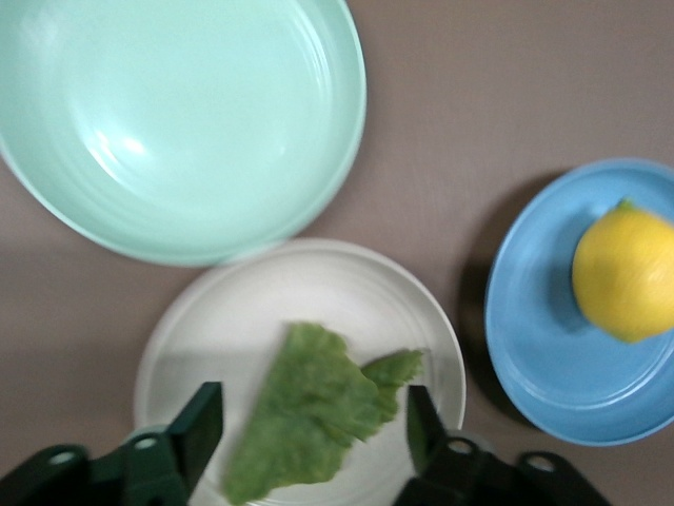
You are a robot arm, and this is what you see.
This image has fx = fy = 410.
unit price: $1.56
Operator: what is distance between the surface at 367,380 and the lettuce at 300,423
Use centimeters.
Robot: Approximately 4.9 cm
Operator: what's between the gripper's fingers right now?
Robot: a green lettuce leaf
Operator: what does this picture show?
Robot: a robot gripper is over a white plate with a leafy green on it, next to a mint green dish and a blue plate with a lemon.
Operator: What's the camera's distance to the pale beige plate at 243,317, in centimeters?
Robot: Approximately 25.0 cm
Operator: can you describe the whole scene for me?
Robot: three round dishes sit on a plain brownish surface: a mint green one that looks empty, a white one with a green leaf on it, and a blue one holding a yellow lemon. two black gripper fingers reach in from the bottom on either side of the leaf.
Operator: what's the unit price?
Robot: the unit price is $1.56.
